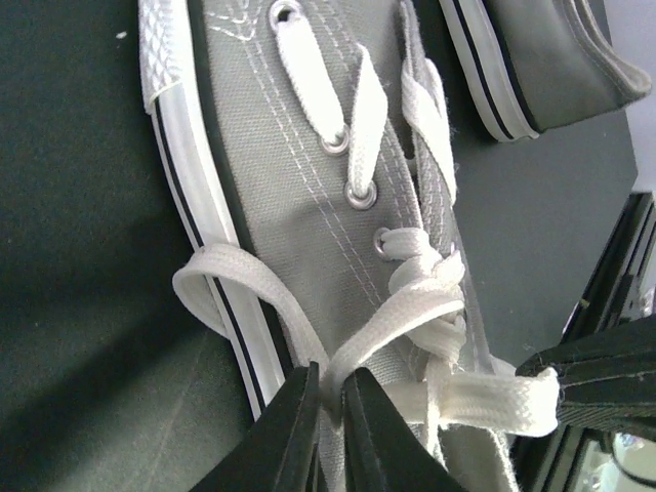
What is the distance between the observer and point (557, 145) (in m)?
0.335

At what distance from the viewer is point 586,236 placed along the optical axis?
1.228 feet

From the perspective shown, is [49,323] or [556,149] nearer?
[49,323]

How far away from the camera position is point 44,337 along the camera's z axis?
9.7 cm

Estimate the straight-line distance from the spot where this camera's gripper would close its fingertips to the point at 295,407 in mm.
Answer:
27

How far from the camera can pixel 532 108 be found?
8.73 inches

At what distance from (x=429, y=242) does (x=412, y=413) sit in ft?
0.140

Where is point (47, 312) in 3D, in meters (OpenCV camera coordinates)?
(-0.069, 0.016, 0.097)

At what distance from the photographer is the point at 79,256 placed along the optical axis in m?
0.103

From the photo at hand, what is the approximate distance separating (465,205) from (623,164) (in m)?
0.387

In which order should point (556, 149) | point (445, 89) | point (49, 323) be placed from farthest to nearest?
1. point (556, 149)
2. point (445, 89)
3. point (49, 323)

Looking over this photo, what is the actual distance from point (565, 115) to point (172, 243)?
216 mm

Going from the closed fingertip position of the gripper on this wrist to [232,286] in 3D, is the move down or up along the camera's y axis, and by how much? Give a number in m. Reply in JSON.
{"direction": "up", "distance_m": 0.023}

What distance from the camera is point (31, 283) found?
0.314 feet

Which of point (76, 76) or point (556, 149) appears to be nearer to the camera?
point (76, 76)

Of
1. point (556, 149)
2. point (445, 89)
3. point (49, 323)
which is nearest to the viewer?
point (49, 323)

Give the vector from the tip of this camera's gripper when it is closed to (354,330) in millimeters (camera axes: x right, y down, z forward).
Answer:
(7, -10, 20)

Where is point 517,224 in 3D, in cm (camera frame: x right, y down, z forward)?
(12.9, -1.6, 27.4)

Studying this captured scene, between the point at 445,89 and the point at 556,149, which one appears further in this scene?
the point at 556,149

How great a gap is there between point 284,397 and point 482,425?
43mm

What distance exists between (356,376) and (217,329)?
0.184ft

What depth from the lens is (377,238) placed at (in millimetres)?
111

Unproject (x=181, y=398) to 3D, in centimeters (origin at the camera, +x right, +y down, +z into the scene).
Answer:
(-4.3, 4.4, 11.7)

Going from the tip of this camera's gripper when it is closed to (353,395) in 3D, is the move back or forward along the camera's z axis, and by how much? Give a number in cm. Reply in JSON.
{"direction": "back", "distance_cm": 1.9}

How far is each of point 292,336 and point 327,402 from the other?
2.3cm

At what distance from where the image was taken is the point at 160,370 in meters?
0.114

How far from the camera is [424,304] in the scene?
3.50 inches
